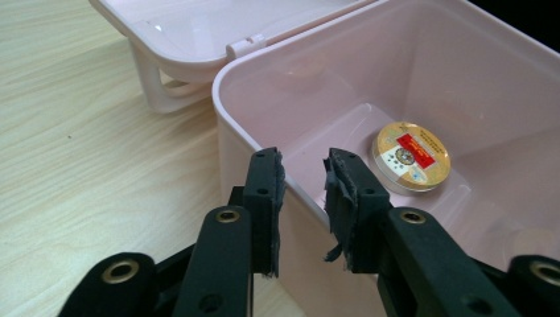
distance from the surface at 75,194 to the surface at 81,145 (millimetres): 46
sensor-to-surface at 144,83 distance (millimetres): 214
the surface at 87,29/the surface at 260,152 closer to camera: surface at 260,152
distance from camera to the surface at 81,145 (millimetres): 239
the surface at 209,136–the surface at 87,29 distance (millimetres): 199
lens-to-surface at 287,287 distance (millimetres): 196
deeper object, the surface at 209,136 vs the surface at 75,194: surface at 209,136
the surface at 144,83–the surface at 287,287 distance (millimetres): 180
